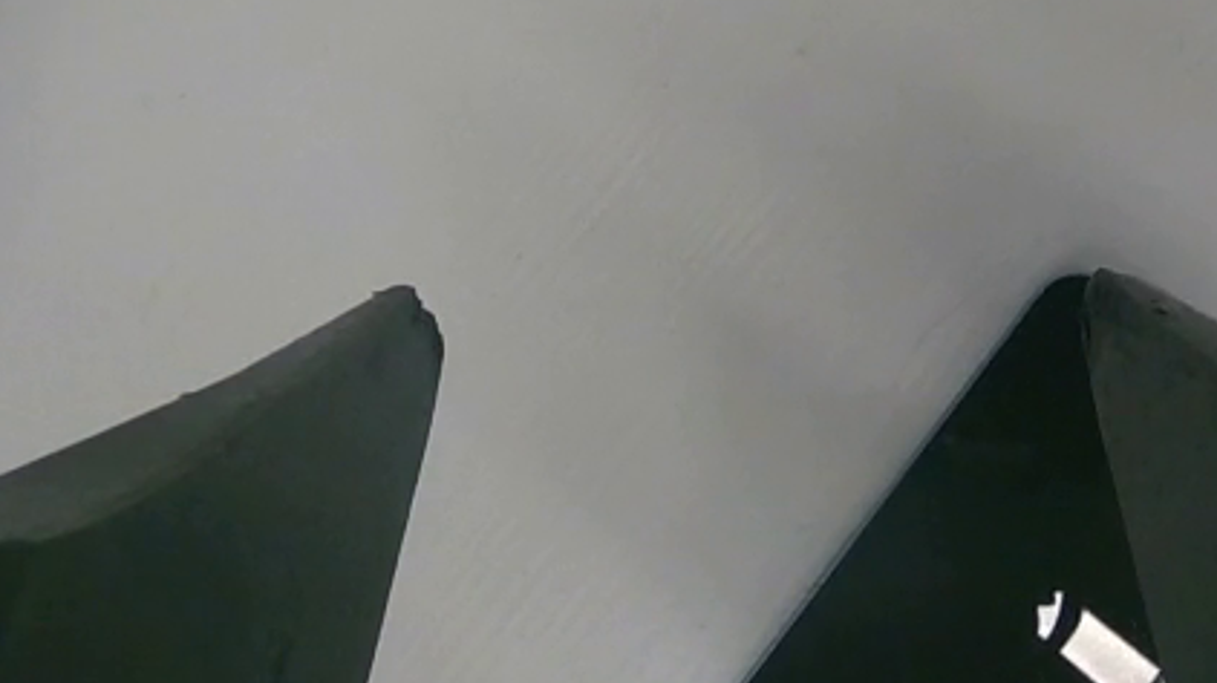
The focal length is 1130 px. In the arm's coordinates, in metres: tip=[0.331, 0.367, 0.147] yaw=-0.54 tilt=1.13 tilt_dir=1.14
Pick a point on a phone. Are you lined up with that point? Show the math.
Phone: at (961, 672)
Where the gripper would land, going straight down: (882, 374)
Gap right in the image ≈ 0.017 m
Gap up in the image ≈ -0.067 m
Image right, in the arm's axes = (cos(yaw), sin(yaw)) = (cos(-0.54), sin(-0.54)) = (0.858, -0.514)
Image up, in the arm's axes = (-sin(yaw), cos(yaw)) = (0.514, 0.858)
Move = gap right × image right + gap up × image up = 0.017 × (0.858, -0.514) + (-0.067) × (0.514, 0.858) = (-0.020, -0.066) m
Target = tip + move = (0.331, 0.367) + (-0.020, -0.066) = (0.311, 0.301) m
Length of the move = √((-0.020)² + (-0.066)²) = 0.069 m
Lined up (within 0.02 m)? 0.069 ≥ 0.02, so no
